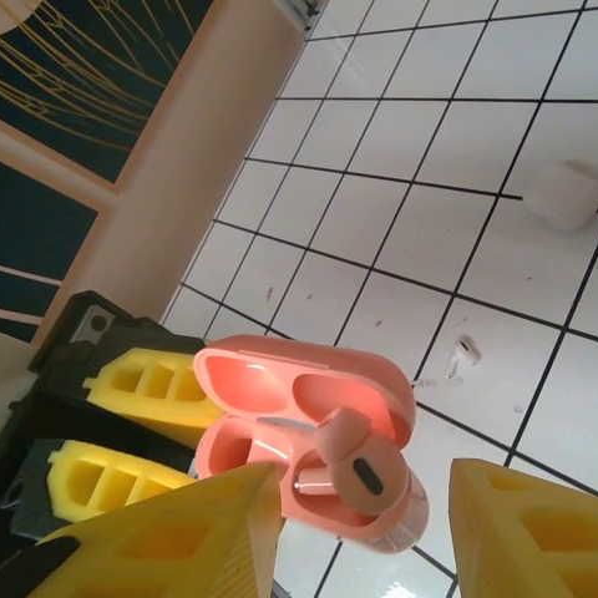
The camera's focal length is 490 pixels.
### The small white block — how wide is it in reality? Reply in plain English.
The width across the small white block works out to 5.6 cm.

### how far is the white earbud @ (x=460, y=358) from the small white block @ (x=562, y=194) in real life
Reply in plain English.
Measured in 3D, the distance from the small white block to the white earbud is 15.5 cm.

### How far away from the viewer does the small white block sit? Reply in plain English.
The small white block is at a depth of 39.3 cm.

